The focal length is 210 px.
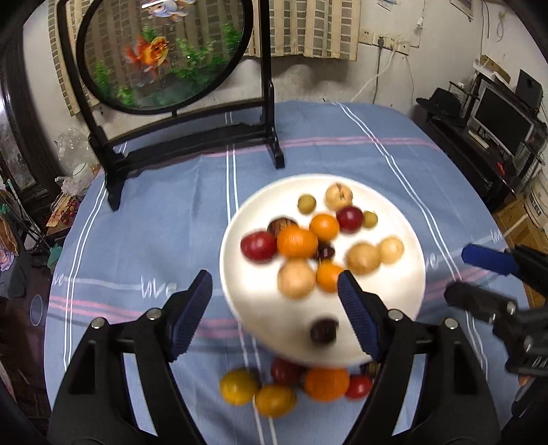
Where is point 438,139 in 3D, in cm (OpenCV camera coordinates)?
(89.5, -42.2, 82.2)

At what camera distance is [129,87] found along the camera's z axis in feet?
0.779

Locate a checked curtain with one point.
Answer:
(308, 27)

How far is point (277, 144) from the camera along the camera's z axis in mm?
360

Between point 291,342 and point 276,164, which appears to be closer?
point 291,342

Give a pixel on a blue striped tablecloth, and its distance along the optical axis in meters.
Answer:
[164,212], 0.309 meters

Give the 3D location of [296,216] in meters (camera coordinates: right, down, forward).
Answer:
(0.031, -0.001, 0.291)

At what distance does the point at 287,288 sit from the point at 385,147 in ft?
1.180

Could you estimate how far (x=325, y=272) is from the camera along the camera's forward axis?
0.213 metres

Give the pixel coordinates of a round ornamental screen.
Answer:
(160, 51)

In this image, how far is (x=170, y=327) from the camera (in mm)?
66

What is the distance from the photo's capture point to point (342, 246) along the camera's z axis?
0.263 m

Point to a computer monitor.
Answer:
(500, 116)

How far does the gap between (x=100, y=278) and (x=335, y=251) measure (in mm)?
342

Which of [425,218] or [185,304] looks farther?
[425,218]

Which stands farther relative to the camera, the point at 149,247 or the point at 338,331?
the point at 149,247

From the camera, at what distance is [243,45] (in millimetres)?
247

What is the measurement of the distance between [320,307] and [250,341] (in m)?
0.086

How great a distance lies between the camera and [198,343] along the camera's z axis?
0.192 m

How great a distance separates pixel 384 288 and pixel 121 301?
347mm

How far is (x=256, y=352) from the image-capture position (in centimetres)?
19.2
